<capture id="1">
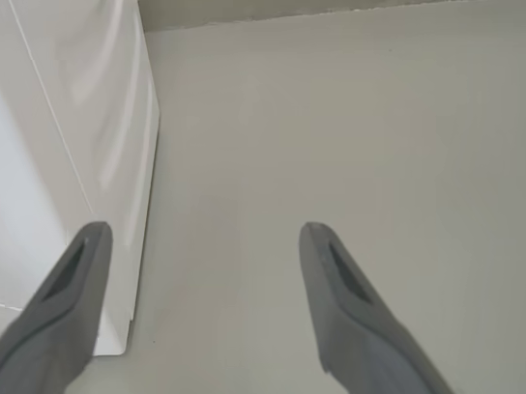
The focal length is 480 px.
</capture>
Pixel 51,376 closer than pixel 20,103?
Yes.
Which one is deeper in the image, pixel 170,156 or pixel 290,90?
pixel 290,90
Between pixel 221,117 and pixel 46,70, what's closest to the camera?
pixel 46,70
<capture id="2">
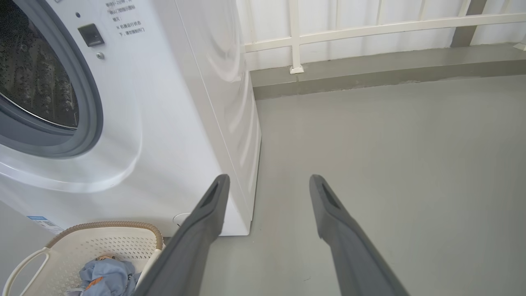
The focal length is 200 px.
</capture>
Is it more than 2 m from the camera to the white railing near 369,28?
No.
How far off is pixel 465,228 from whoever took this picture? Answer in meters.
0.408
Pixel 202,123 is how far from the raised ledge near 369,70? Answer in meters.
0.915
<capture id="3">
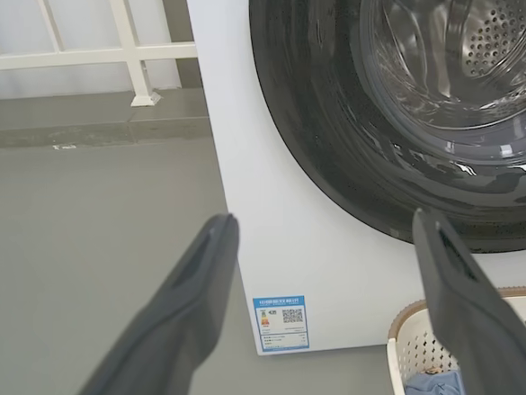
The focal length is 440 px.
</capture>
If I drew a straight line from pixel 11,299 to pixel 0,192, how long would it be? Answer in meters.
0.402
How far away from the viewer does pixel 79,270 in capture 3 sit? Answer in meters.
0.858
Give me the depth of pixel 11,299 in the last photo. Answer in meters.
0.818
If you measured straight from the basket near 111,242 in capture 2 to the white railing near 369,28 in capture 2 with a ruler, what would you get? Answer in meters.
1.161
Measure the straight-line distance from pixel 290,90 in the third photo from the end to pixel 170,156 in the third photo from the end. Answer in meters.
0.232
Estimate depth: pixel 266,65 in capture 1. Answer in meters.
0.823
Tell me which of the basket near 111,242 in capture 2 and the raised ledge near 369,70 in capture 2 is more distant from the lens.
raised ledge
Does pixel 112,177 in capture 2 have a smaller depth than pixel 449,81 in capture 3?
Yes.
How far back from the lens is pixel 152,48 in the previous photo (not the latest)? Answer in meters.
0.203
